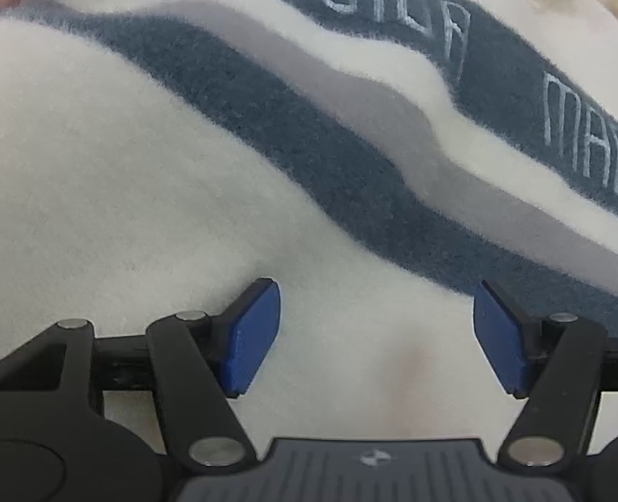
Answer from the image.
farther object (the point at [200, 209] | the large fluffy cream sweater located at [39, 159])	point at [200, 209]
distance camera to the point at [65, 71] (cm)	13.4
farther object (the point at [122, 298] | the point at [378, 19])	point at [378, 19]
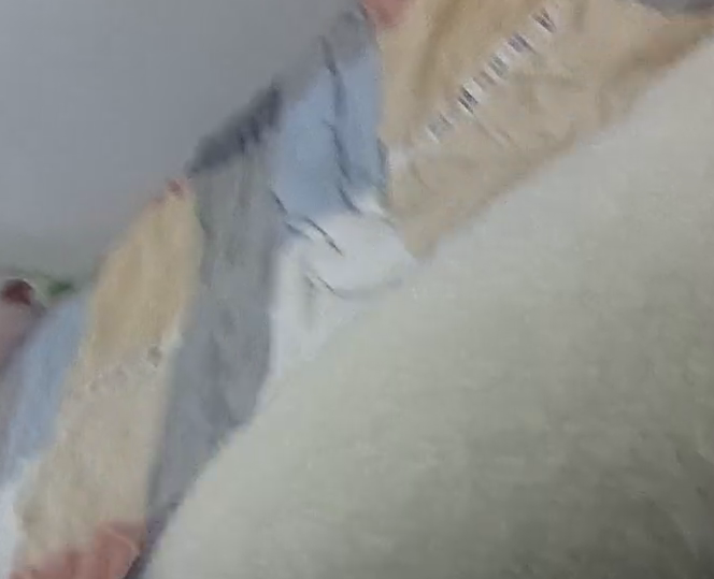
farther object (the point at [13, 113] | the point at [169, 315])	point at [13, 113]
distance camera to the point at [69, 52] (cm)	179.8
farther object (the point at [24, 184] | the point at [697, 6])	point at [24, 184]
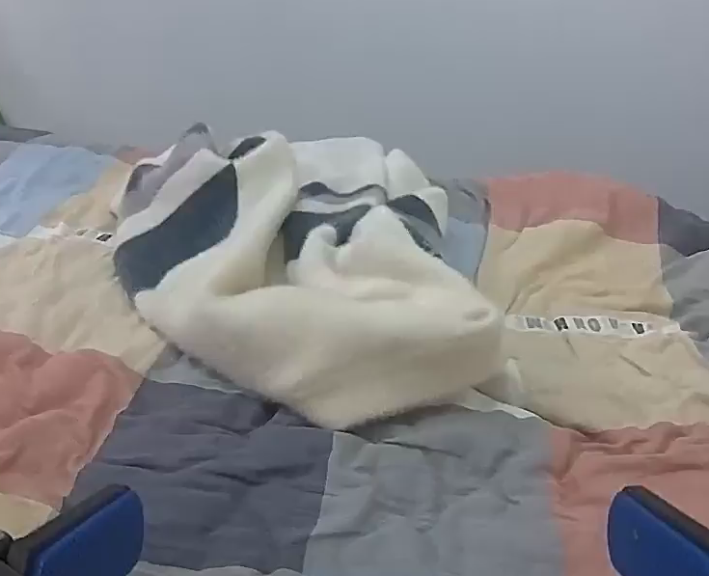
farther object (the point at [179, 460] | the point at [644, 62])	point at [644, 62]
distance camera to the point at [353, 176] (cm)	84.2
farther object (the point at [150, 142] | the point at [438, 562])	point at [150, 142]
